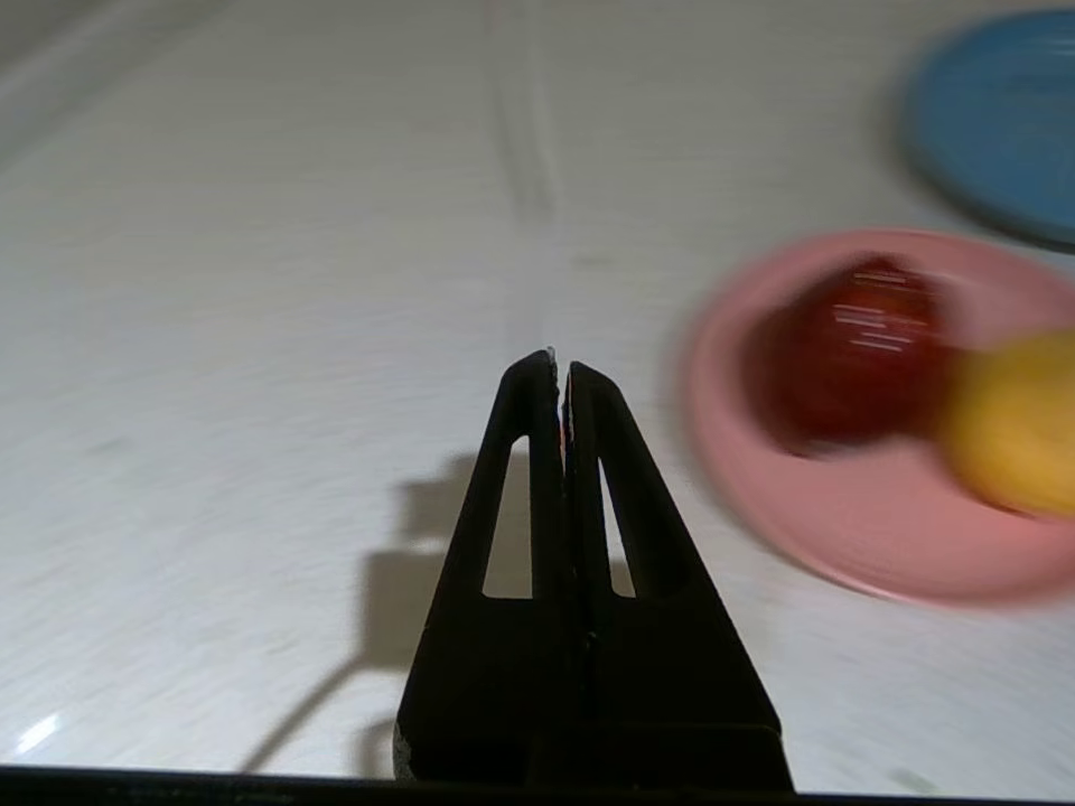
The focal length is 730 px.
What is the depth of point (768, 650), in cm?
28.6
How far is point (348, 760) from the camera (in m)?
0.282
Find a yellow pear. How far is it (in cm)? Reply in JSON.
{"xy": [1058, 432], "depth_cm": 25.7}
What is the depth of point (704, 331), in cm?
35.0
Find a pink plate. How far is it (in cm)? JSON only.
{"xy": [865, 513], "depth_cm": 30.7}
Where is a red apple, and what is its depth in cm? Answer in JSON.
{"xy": [850, 356], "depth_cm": 26.6}
